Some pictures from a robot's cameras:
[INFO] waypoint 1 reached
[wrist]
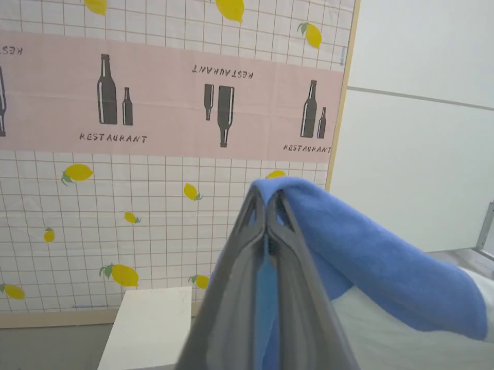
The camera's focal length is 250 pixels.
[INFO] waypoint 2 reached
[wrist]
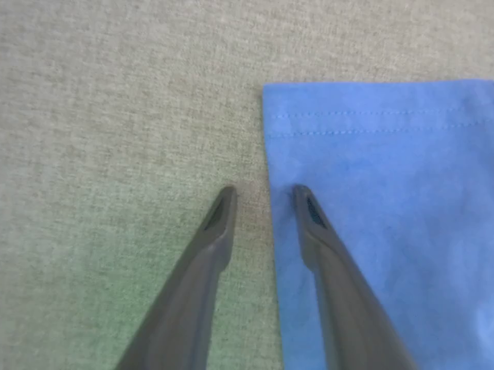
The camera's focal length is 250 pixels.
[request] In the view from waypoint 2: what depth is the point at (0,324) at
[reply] 0.101m
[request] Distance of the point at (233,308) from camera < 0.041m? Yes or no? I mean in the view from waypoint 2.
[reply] no
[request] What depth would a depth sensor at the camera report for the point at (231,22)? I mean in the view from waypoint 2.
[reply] 0.103m
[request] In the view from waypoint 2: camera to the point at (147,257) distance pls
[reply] 0.103m
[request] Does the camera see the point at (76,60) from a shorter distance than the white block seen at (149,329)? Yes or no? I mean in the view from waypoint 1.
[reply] yes
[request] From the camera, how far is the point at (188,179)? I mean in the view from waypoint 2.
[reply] 0.103m
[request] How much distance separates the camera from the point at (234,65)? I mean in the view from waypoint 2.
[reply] 0.103m
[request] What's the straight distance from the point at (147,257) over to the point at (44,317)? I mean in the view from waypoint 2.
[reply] 0.049m
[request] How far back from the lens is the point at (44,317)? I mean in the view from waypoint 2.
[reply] 0.102m
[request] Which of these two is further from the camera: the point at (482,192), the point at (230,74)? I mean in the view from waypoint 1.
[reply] the point at (482,192)
